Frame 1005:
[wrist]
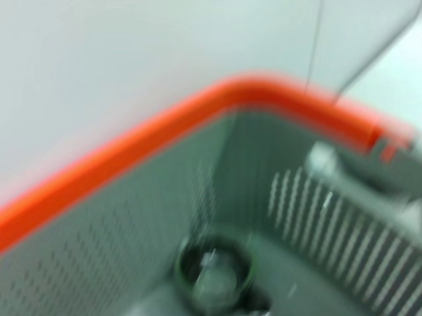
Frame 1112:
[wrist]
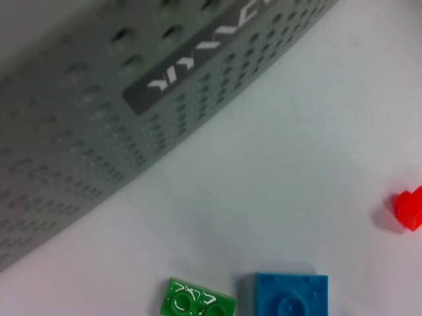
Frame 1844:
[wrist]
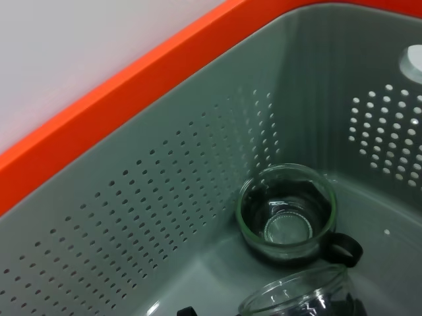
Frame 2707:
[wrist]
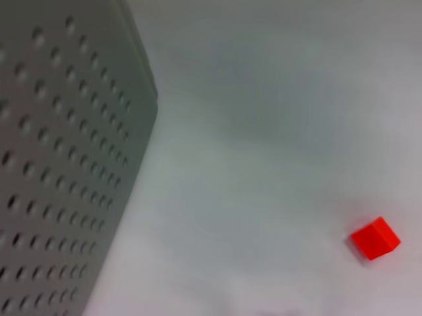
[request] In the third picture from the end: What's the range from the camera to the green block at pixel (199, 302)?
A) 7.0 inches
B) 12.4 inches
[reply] A
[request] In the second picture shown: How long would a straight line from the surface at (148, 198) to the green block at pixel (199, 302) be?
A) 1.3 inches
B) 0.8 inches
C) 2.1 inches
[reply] C
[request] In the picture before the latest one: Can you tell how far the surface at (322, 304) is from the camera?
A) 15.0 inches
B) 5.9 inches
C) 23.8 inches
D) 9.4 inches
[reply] D
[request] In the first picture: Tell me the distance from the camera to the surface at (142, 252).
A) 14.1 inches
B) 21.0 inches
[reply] A
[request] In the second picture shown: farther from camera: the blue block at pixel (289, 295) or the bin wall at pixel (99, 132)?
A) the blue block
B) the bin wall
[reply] A
